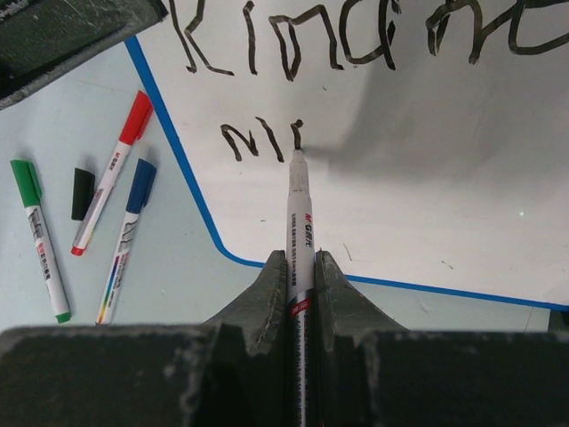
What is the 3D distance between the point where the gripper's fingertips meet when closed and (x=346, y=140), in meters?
0.056

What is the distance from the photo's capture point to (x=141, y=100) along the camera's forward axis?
11.96 inches

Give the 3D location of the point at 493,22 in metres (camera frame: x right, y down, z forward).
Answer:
(0.065, -0.059, 0.114)

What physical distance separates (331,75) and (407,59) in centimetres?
2.8

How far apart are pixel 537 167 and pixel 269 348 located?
142 mm

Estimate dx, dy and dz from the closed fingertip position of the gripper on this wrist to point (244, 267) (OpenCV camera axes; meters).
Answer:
(-0.038, 0.023, 0.143)

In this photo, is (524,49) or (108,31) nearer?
(524,49)

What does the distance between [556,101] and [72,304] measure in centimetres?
35.7

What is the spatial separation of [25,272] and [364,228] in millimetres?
300

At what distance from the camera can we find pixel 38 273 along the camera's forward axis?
1.102 ft

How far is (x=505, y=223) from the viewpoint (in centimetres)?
18.0

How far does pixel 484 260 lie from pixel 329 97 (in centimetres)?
12.9

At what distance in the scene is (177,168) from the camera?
12.01 inches

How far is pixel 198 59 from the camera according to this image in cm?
15.1

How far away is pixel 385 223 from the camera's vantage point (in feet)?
0.663

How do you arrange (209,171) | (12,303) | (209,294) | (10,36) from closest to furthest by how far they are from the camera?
1. (10,36)
2. (209,171)
3. (209,294)
4. (12,303)

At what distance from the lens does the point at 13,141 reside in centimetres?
34.2

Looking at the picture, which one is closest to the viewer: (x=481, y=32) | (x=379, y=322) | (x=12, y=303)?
(x=379, y=322)

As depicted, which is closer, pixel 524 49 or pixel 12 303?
pixel 524 49

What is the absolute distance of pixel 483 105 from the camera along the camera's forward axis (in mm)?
136

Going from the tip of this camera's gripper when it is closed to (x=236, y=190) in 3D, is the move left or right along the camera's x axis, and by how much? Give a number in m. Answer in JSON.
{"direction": "left", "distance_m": 0.034}

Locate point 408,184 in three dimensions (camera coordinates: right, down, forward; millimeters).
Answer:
(58, -14, 176)

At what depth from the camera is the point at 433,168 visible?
0.541 feet

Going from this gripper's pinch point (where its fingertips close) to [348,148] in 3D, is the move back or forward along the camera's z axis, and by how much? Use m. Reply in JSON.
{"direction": "forward", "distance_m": 0.019}

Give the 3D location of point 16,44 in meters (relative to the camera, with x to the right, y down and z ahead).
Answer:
(-0.095, -0.060, 0.140)
